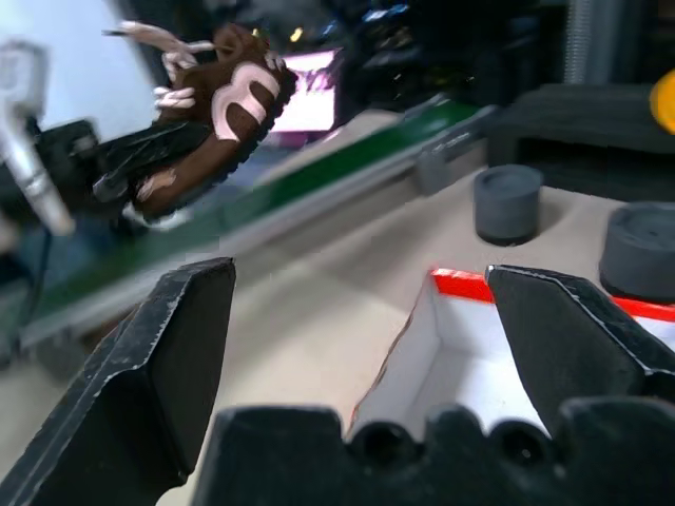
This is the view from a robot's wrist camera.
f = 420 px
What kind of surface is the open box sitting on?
It's sitting on a plain beige tabletop.
How far is the shoebox at <463, 349> to the brown shoe at <215, 117>?
25.5 cm.
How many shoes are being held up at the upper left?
There is one shoe held up there.
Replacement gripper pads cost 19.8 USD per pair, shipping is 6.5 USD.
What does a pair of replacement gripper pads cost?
19.8 USD
Distance of the surface at <540, 412> from the lens?
8.2 cm.
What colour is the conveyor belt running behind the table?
The conveyor belt is green.
